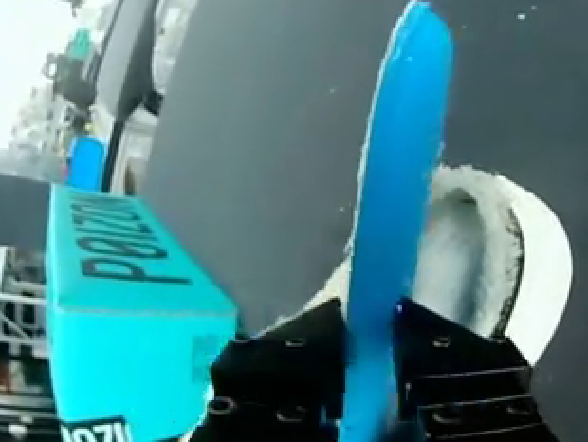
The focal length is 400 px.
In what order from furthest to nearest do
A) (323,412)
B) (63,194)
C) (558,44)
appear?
(63,194), (558,44), (323,412)

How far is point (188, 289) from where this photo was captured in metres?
0.349

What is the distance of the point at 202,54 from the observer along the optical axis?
0.503 metres

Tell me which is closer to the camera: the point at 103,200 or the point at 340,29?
the point at 340,29

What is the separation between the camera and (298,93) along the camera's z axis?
298mm

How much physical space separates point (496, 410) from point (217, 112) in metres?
0.406

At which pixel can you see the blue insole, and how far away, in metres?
(393, 167), 0.096 metres

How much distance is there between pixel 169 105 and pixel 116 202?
16.9 cm

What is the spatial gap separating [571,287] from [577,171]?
4.8cm

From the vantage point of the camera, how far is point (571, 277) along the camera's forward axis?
5.23 inches

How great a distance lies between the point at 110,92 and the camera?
1297 millimetres

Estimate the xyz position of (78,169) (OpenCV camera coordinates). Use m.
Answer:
(-0.751, -0.145, 1.235)

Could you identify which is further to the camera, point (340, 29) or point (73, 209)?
point (73, 209)

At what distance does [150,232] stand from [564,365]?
0.453m

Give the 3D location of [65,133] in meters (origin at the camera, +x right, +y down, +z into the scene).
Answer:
(-2.841, -0.923, 4.250)

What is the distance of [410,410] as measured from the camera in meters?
0.078

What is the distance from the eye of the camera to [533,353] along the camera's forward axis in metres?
0.136

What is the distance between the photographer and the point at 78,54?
3.879m
